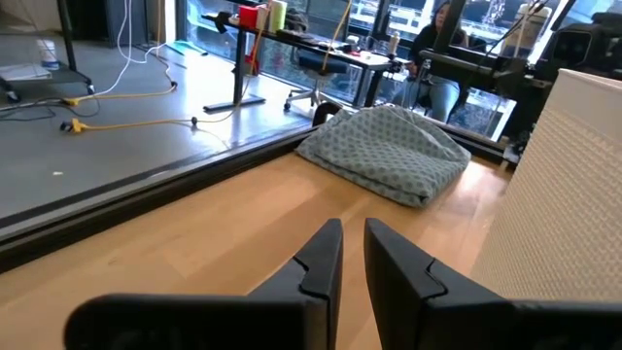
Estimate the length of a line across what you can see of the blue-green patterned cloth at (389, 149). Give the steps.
True span ≈ 24.5 cm
Edges: (327, 120), (454, 180)
Apparent span = √((454 - 327)² + (180 - 120)²) = 140 px
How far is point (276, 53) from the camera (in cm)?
393.7
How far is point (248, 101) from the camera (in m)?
3.275
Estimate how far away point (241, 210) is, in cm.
36.4
